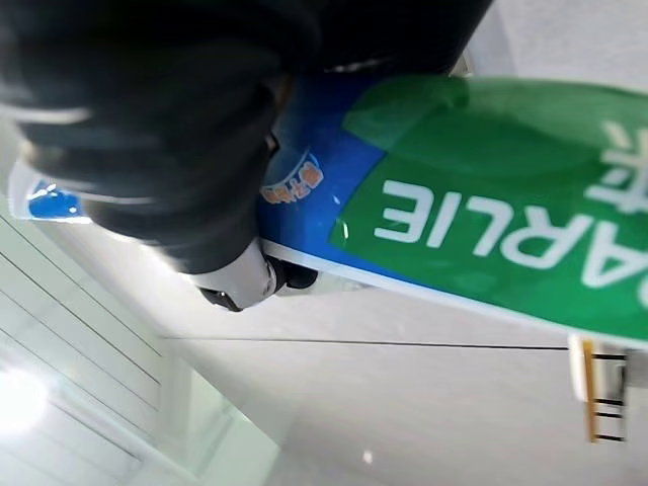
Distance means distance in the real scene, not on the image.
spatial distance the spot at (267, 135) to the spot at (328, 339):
89.5 centimeters.
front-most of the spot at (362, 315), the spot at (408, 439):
The spot at (362, 315).
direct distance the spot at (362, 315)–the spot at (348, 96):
72.0 centimeters.
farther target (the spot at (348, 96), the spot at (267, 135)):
The spot at (348, 96).
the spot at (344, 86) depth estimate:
10.2 centimeters.
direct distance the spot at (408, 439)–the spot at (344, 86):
127.6 centimeters.
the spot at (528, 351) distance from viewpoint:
62.5 centimeters.
